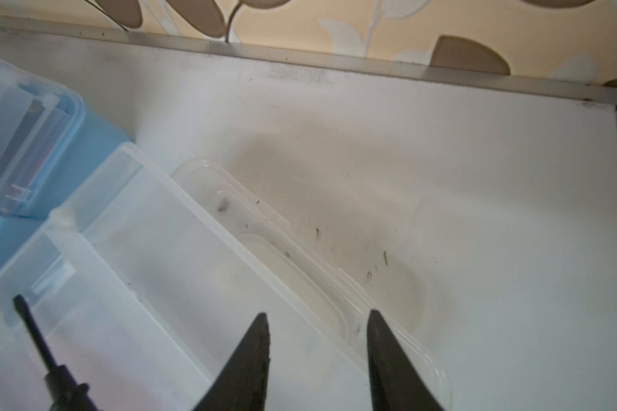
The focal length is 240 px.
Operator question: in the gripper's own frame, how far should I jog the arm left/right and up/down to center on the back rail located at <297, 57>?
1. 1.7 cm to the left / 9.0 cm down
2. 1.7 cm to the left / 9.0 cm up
2. 1.7 cm to the left / 9.0 cm up
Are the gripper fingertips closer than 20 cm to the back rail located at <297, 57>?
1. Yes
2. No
2. No
